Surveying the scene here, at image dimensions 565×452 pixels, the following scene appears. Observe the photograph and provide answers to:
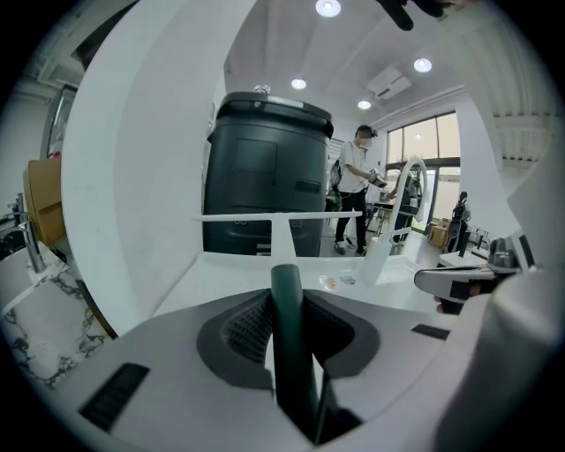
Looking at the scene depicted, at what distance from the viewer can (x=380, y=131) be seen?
4.331 m

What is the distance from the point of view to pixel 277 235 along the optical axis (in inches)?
5.32

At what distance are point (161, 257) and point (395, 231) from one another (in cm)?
46.6

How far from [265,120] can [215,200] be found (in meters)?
0.359

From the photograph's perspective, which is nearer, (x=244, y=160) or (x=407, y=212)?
(x=244, y=160)

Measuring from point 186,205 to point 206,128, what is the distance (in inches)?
7.93

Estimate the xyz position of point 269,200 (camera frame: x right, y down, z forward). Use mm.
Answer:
(-56, -91, 502)

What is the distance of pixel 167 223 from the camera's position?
0.185 m

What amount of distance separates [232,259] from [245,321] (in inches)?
10.52

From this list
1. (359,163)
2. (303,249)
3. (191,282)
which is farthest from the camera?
(359,163)

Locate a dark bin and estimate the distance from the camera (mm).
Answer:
(265, 177), 477 mm

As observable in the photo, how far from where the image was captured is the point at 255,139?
436mm

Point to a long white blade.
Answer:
[283, 214]

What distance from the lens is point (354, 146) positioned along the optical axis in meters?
1.399

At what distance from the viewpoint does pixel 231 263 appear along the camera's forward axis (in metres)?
0.303

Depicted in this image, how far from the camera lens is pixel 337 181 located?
5.303 feet

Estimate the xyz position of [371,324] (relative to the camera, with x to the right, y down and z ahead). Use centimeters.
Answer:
(4.3, 4.9, 5.0)

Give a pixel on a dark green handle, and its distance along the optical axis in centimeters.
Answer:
[289,344], 7.3 centimeters

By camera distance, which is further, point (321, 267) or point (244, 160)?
point (244, 160)

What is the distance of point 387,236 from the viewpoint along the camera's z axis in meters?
0.276
